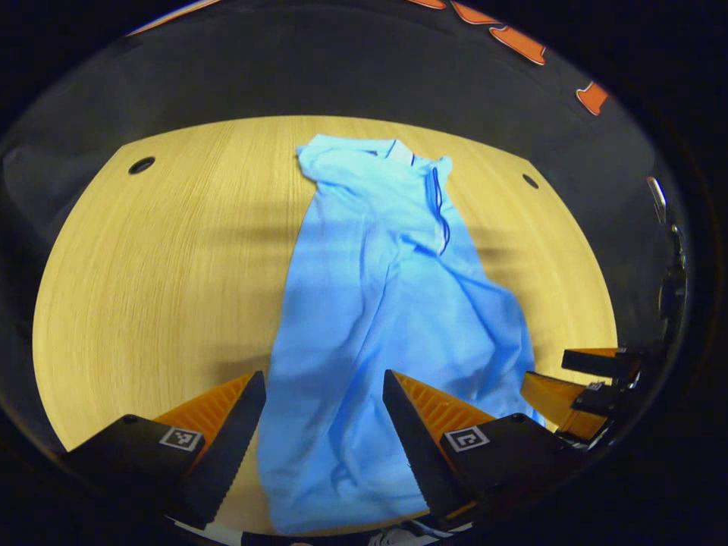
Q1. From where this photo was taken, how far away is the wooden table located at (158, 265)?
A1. 195 mm.

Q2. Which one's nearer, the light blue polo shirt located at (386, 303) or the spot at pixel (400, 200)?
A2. The light blue polo shirt located at (386, 303).

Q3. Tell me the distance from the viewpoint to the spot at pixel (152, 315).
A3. 170 mm.

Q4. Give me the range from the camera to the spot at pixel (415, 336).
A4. 218 mm.

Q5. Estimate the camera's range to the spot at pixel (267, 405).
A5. 161 mm.

